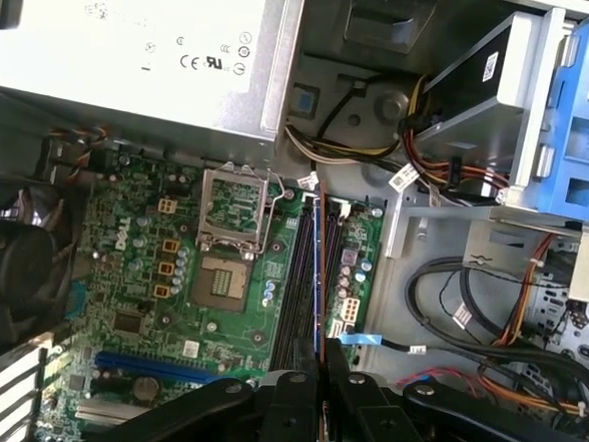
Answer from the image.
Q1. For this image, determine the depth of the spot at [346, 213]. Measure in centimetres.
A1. 30.4

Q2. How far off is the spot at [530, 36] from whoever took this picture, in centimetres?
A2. 17.6

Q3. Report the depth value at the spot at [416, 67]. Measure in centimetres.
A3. 29.1

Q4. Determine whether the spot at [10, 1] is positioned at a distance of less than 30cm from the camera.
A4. yes

